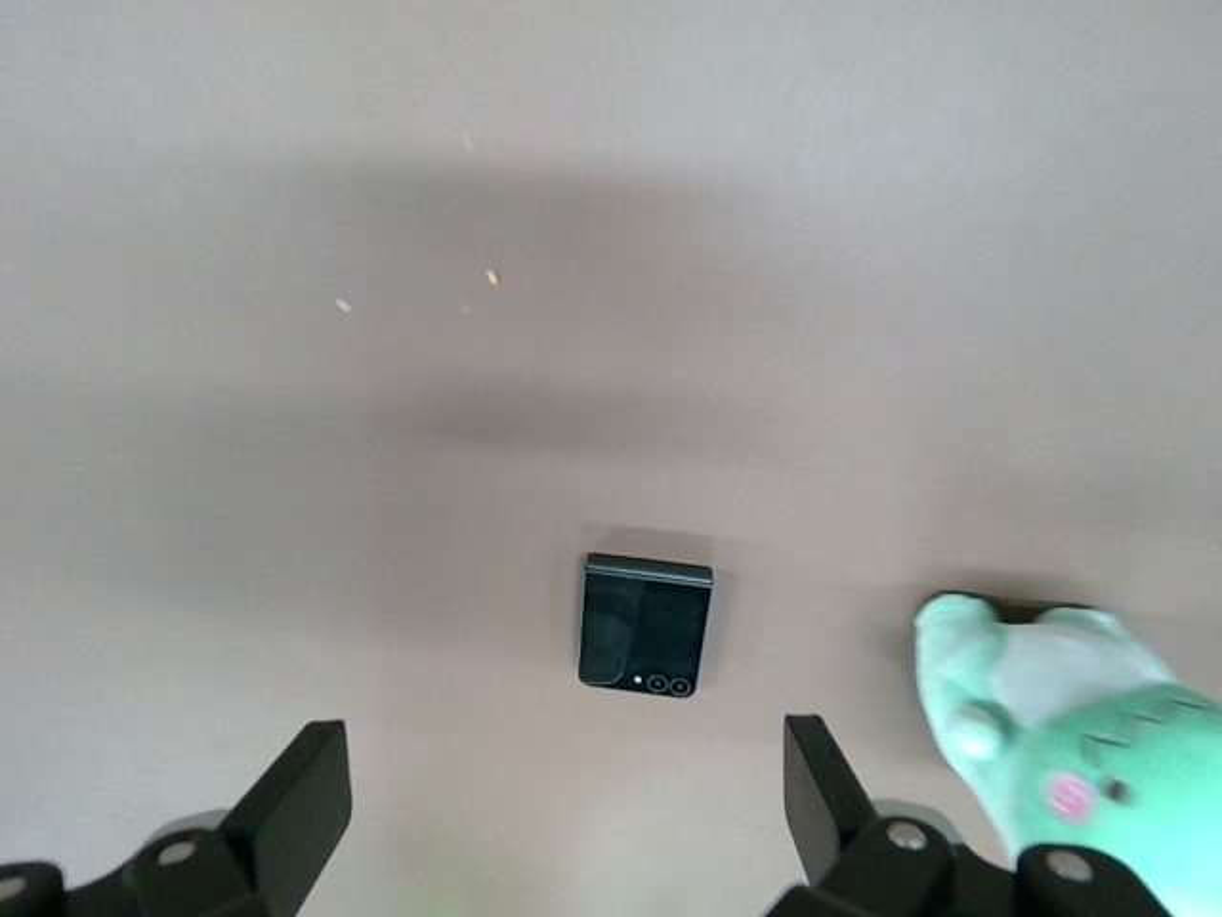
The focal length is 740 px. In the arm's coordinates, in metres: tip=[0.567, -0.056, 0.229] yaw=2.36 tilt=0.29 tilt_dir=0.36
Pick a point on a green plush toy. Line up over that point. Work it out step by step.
Green plush toy: pixel (1075, 736)
Spot straight below the gripper: (645, 413)
Offset right in the image ≈ 0.174 m
Offset up in the image ≈ -0.084 m
Image right, in the arm's axes = (cos(yaw), sin(yaw)) = (cos(2.36), sin(2.36)) = (-0.710, 0.704)
Image up, in the arm's axes = (-sin(yaw), cos(yaw)) = (-0.704, -0.710)
Move = offset right · image right + offset up · image up = 0.174 · (-0.710, 0.704) + (-0.084) · (-0.704, -0.710) = (-0.064, 0.182) m
New position = tip + move = (0.567, -0.056) + (-0.064, 0.182) = (0.503, 0.126) m
Length of the move = √((-0.064)² + 0.182²) = 0.193 m
Lined up to begin with (within 0.02 m)? 0.193 ≥ 0.02, so no
